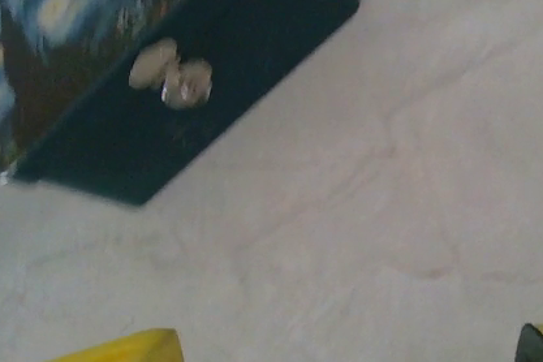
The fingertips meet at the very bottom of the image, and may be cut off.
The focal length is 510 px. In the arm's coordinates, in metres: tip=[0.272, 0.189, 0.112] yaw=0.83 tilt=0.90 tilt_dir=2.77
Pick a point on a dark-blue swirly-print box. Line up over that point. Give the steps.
Dark-blue swirly-print box: at (126, 3)
Spot straight below the gripper: (470, 354)
Gap right in the image ~ -0.109 m
Gap up in the image ~ 0.133 m
Image right, in the arm's axes = (cos(yaw), sin(yaw)) = (cos(0.83), sin(0.83)) = (0.675, 0.738)
Image up, in the arm's axes = (-sin(yaw), cos(yaw)) = (-0.738, 0.675)
Move = gap right * image right + gap up * image up = -0.109 * (0.675, 0.738) + 0.133 * (-0.738, 0.675) = (-0.172, 0.009) m
Target = tip + move = (0.272, 0.189) + (-0.172, 0.009) = (0.100, 0.198) m
Distance to move = sqrt((-0.172)**2 + 0.009**2) = 0.172 m
Lined up already (within 0.02 m)? 0.172 >= 0.02, so no
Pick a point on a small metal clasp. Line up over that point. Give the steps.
Small metal clasp: at (173, 78)
Spot straight below the gripper: (470, 354)
Gap right in the image ~ -0.103 m
Gap up in the image ~ 0.109 m
Image right, in the arm's axes = (cos(yaw), sin(yaw)) = (cos(0.83), sin(0.83)) = (0.675, 0.738)
Image up, in the arm's axes = (-sin(yaw), cos(yaw)) = (-0.738, 0.675)
Move = gap right * image right + gap up * image up = -0.103 * (0.675, 0.738) + 0.109 * (-0.738, 0.675) = (-0.150, -0.002) m
Target = tip + move = (0.272, 0.189) + (-0.150, -0.002) = (0.122, 0.187) m
Distance to move = sqrt((-0.150)**2 + (-0.002)**2) = 0.150 m
Lined up already (within 0.02 m)? 0.150 >= 0.02, so no
